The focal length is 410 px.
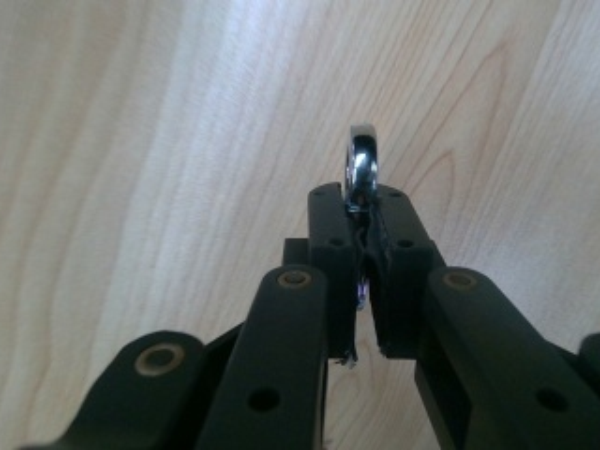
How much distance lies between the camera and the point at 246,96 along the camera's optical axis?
5.76 inches

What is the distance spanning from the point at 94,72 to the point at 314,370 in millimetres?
140

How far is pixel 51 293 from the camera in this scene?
0.544 feet

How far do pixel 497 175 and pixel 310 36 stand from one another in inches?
3.26

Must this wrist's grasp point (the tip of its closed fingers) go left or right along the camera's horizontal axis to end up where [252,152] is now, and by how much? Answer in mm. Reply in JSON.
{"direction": "left", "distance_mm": 29}

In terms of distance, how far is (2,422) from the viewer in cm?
17.8

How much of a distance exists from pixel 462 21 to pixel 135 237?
0.463ft

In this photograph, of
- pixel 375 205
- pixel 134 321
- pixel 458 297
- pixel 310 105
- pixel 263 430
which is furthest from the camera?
pixel 134 321

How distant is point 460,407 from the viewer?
0.215 feet

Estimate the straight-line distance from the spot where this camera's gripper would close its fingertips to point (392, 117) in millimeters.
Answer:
53

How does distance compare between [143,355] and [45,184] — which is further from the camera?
[45,184]

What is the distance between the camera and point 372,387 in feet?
0.528

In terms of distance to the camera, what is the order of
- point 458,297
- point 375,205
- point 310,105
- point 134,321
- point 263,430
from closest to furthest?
point 263,430 → point 458,297 → point 375,205 → point 310,105 → point 134,321

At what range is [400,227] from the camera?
0.090 meters

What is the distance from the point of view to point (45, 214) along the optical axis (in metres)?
0.160

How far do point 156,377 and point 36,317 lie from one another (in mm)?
139

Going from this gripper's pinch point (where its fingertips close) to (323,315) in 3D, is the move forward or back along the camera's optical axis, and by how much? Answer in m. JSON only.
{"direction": "back", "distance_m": 0.038}

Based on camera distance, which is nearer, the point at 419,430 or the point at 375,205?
the point at 375,205

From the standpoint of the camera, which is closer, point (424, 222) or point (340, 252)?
point (340, 252)

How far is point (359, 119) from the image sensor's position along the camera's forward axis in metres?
0.144

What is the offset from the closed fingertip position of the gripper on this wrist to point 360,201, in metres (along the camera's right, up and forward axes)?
(0.003, 0.001, -0.003)

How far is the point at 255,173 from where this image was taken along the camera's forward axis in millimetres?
151

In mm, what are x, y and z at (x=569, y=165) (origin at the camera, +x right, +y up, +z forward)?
(97, 21, 140)

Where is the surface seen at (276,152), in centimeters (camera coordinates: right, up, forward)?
(-0.8, 2.6, 14.9)

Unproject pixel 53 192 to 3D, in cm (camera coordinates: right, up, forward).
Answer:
(-9.2, 1.2, 15.9)

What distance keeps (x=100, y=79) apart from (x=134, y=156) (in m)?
0.029

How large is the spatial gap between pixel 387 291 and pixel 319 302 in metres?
0.018
